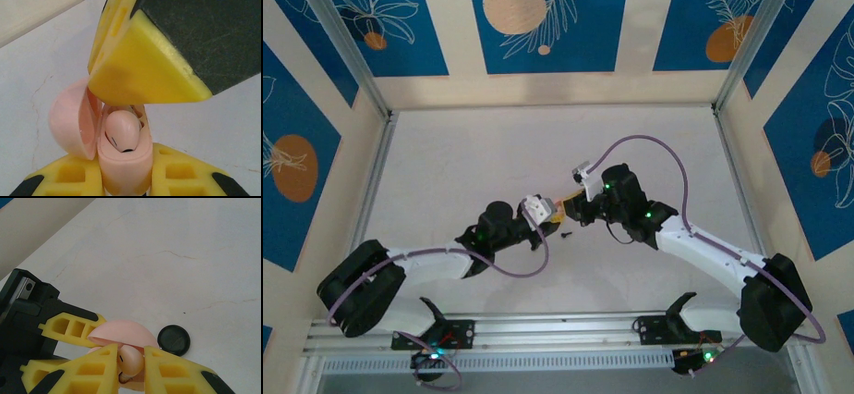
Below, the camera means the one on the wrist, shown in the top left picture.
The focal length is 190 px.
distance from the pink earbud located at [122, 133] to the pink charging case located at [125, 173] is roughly 0.013 metres
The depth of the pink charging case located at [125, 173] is 0.062 metres.
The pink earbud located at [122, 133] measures 0.013 metres across.
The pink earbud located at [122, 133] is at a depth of 0.065 metres.
